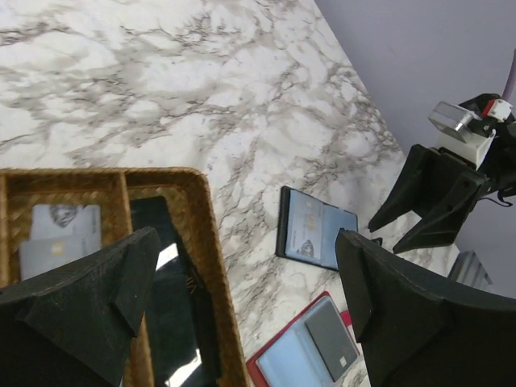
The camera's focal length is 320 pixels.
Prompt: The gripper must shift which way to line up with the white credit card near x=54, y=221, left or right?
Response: left

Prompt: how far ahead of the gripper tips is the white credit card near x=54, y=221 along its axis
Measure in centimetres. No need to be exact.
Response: 9 centimeters

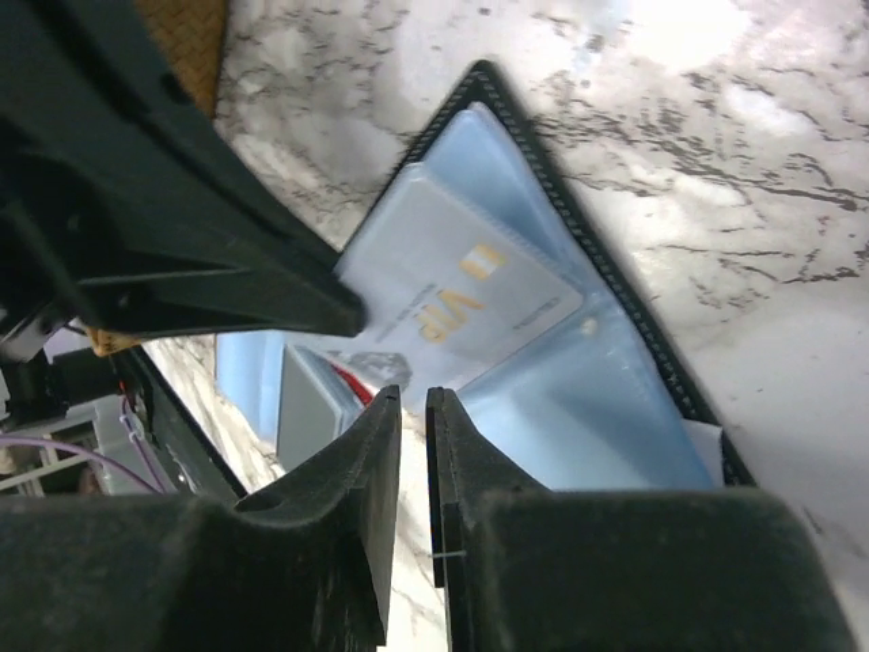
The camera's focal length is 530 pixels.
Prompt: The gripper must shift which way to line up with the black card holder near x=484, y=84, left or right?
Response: right

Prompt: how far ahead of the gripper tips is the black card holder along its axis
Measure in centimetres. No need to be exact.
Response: 7 centimeters

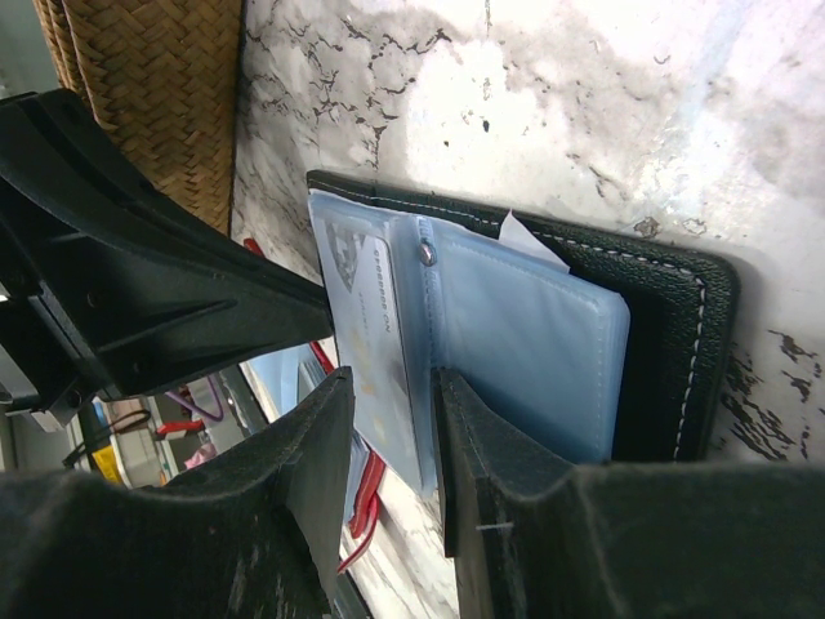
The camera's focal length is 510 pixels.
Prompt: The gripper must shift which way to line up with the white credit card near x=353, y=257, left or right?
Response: left

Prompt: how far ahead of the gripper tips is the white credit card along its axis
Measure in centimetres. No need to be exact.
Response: 3 centimeters

